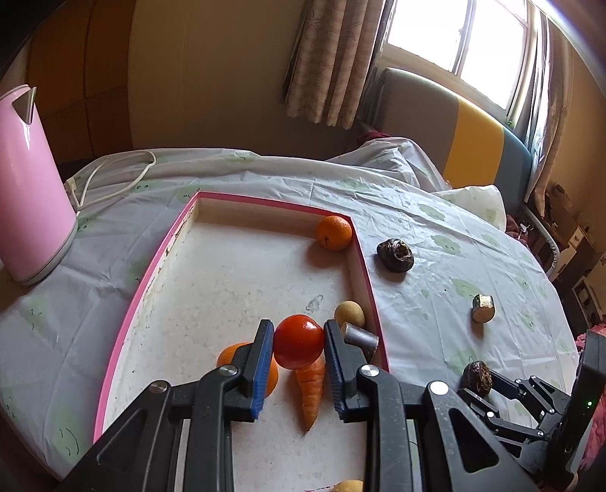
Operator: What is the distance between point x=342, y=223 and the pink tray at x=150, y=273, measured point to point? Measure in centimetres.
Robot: Around 19.5 centimeters
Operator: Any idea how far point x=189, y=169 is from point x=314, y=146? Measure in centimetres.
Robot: Around 93.2 centimeters
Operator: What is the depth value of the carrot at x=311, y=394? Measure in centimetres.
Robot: Around 14.0 centimeters
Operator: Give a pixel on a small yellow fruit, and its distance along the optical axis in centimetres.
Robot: x=349, y=313, 18.3 centimeters
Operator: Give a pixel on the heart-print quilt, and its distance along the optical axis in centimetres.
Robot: I can't answer that: there isn't a heart-print quilt in the photo.
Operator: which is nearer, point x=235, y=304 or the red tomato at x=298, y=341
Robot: The red tomato at x=298, y=341
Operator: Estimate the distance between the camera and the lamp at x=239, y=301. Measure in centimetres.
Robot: There isn't a lamp in this view.
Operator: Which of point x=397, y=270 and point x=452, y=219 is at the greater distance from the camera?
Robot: Point x=452, y=219
